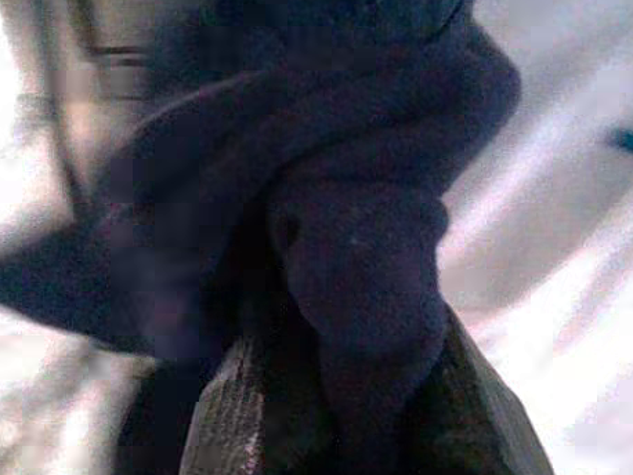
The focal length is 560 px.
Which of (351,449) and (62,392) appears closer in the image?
(351,449)

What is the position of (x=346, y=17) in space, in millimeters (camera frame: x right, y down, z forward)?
(4, -27, 70)

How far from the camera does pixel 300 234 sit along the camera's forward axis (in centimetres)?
6.3

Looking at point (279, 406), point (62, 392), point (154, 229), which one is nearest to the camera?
point (279, 406)

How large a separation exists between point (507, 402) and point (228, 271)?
0.04 m

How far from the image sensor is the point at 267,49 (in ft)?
0.24

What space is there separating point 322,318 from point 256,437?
0.01 m

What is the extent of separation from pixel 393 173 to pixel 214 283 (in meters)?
0.03

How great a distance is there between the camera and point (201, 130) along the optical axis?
72 mm

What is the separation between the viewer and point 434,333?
6.1cm

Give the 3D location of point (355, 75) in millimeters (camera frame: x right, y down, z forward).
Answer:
(5, -20, 69)

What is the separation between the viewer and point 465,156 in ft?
0.23

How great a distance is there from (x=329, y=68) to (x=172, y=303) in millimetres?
41

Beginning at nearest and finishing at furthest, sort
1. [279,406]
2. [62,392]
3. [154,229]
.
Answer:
[279,406]
[154,229]
[62,392]

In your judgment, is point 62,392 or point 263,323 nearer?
point 263,323

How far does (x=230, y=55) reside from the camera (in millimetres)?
78

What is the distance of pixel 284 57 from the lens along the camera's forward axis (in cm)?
7.2

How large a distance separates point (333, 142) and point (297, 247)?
14 mm

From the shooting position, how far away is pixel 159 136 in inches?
2.87

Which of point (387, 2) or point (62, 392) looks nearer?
point (387, 2)

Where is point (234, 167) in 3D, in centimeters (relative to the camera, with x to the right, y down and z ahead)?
(-1.0, -0.9, 7.1)

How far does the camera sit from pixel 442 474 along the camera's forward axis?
0.184ft
